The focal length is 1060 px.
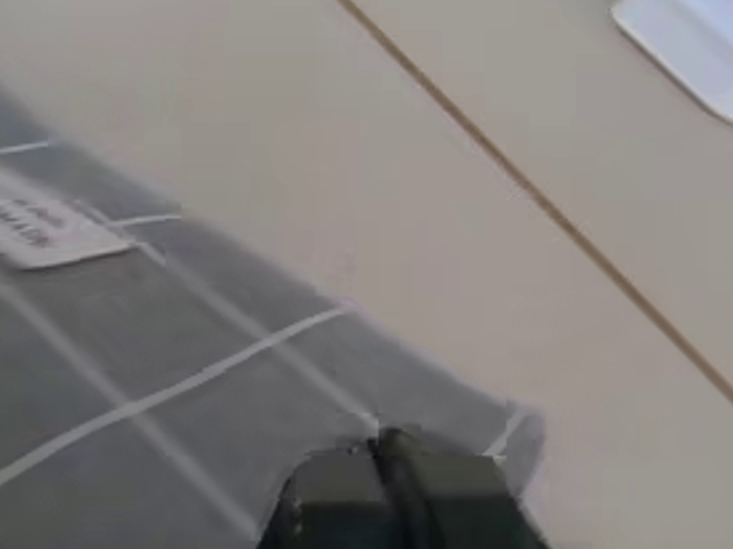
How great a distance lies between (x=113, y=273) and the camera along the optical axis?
0.183 m

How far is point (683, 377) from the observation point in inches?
10.29

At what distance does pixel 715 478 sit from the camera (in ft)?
0.769

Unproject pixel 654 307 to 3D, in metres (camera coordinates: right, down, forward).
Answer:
(0.076, 0.009, 0.281)

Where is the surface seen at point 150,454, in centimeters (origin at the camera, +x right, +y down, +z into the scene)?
(-3.2, 2.6, 15.1)

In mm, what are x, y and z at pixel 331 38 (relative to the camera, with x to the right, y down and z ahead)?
(-11, -72, 335)

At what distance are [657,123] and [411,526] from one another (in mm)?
322

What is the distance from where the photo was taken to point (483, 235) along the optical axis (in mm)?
275

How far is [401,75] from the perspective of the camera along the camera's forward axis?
1.084 feet

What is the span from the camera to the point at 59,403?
0.154 meters

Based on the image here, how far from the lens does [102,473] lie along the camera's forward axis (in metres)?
0.145

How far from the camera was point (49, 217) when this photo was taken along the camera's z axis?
0.192 meters

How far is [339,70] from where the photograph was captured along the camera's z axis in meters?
0.320

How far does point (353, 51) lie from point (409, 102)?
0.028 metres
